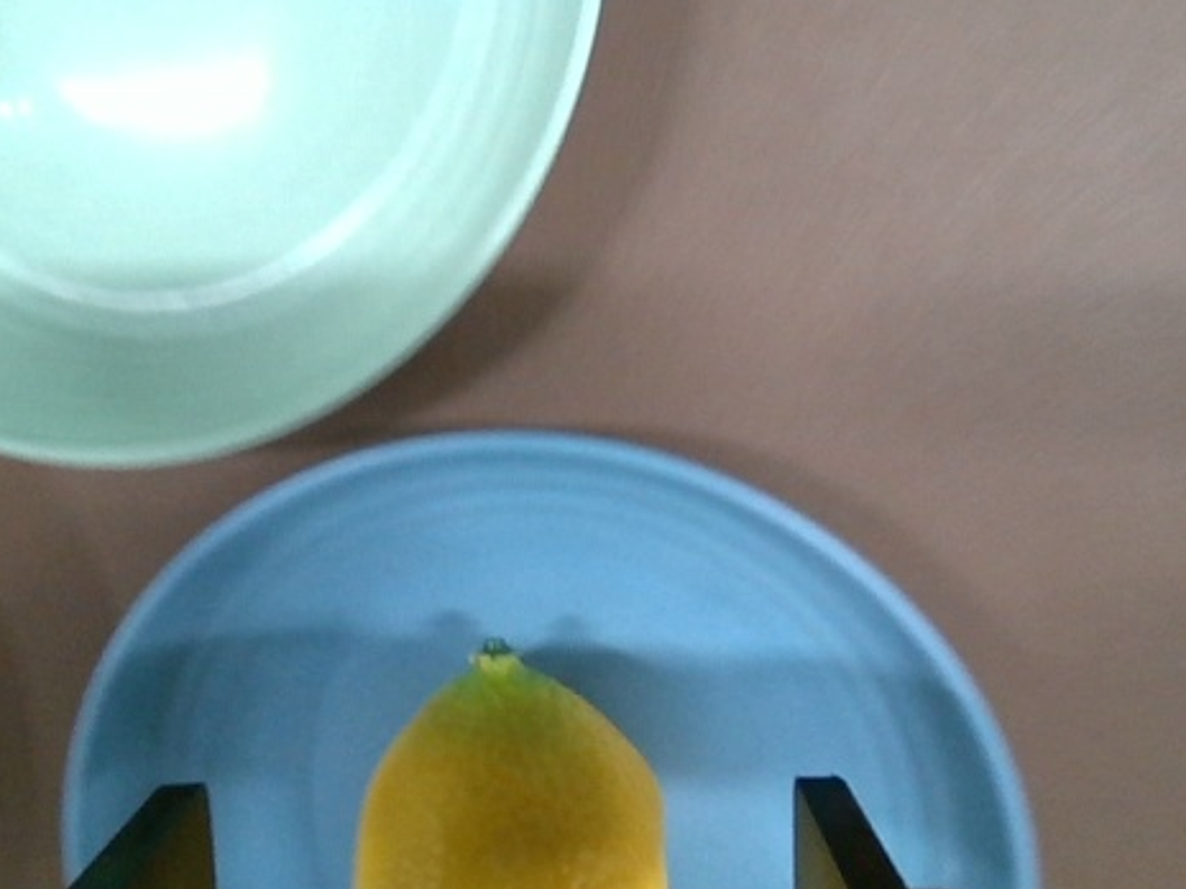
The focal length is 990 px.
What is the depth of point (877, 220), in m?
0.188
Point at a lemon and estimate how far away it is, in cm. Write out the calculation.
Location: (509, 862)
Endpoints: (359, 841), (663, 841)
Apparent size = 663 - 359 = 304 px
True size ≈ 5.4 cm
Depth = focal length * true size / apparent size = 990 * 5.4 / 304 = 17.6 cm
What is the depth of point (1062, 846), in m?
0.206
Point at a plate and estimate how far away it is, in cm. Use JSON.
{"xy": [755, 657], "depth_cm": 19.9}
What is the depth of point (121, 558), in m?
0.226
